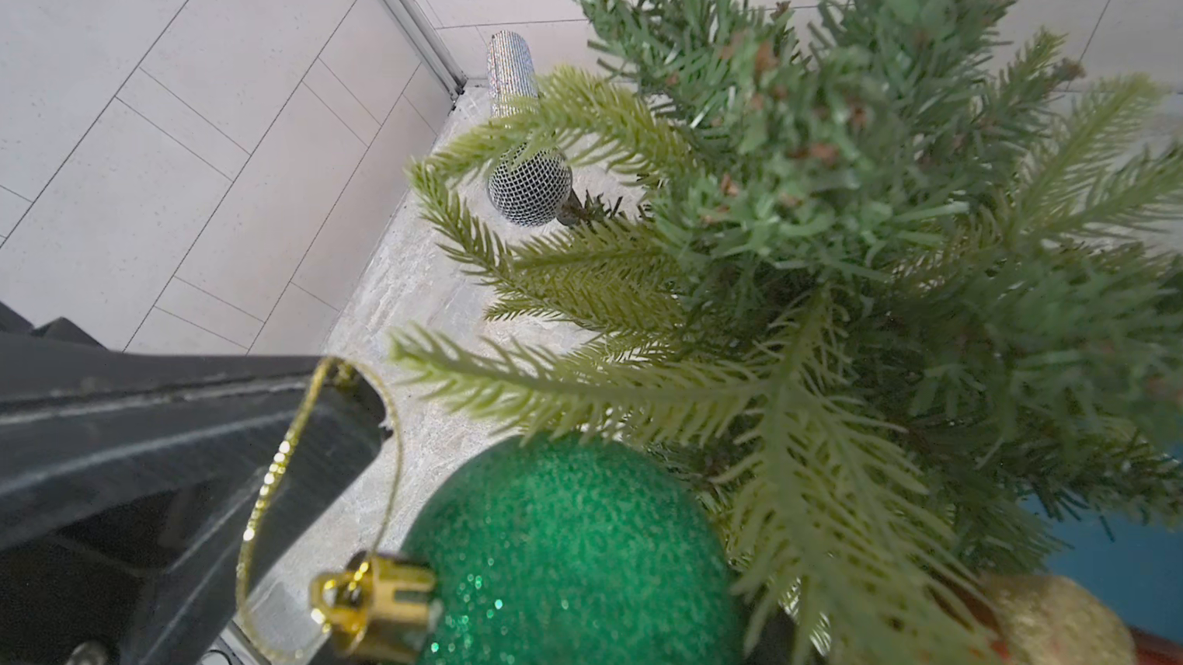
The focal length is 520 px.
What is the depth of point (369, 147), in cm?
73.6
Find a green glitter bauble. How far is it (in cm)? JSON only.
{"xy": [589, 634], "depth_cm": 6.5}
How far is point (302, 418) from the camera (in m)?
0.083
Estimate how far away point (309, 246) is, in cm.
70.3
